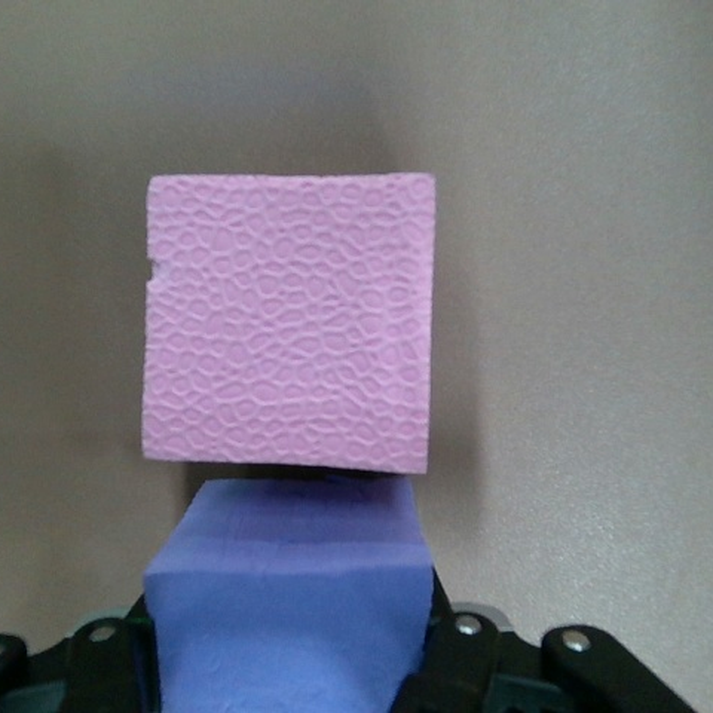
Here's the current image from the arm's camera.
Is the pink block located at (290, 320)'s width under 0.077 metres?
Yes

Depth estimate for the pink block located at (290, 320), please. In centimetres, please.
12 centimetres

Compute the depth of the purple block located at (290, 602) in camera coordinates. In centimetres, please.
12 centimetres

